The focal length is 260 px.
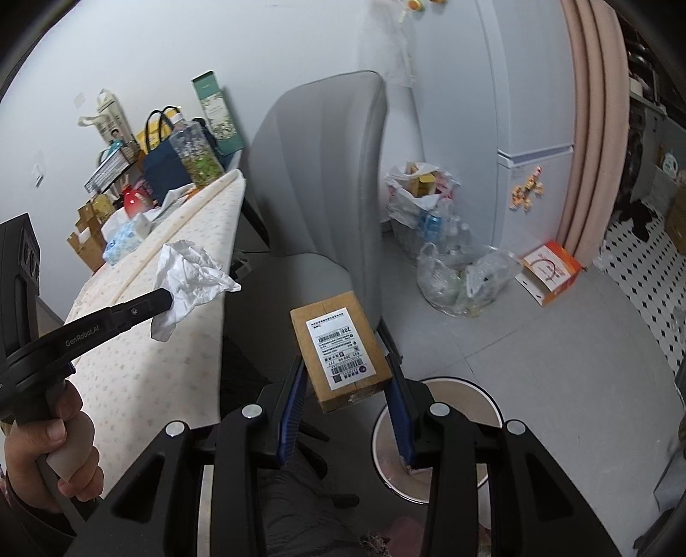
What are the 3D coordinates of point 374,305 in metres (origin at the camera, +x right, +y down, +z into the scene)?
(0.062, 0.023, 0.525)

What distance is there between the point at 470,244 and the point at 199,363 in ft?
3.452

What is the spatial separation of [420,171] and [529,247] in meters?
0.567

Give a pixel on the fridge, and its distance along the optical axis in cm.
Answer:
(528, 107), 46.6 cm

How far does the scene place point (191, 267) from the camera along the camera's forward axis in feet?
0.635

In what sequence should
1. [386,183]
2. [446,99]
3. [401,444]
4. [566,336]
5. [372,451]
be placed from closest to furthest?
[401,444]
[372,451]
[446,99]
[566,336]
[386,183]

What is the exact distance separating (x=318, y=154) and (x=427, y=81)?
0.622 metres

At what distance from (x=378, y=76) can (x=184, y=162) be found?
0.506 meters

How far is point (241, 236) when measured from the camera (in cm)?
115.8

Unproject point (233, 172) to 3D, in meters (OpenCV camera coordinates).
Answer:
(-0.251, -0.281, 0.523)

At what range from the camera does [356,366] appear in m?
0.102

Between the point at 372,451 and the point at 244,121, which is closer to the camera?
the point at 372,451

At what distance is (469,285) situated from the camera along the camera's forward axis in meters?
0.806

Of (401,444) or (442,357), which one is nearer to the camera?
(401,444)

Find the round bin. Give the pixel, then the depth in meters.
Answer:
(468,401), 0.440 meters

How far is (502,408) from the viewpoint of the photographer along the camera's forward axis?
0.699 meters

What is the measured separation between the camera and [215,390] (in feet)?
0.746

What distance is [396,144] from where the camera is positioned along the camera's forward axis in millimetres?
1027

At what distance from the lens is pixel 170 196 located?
1.950 ft
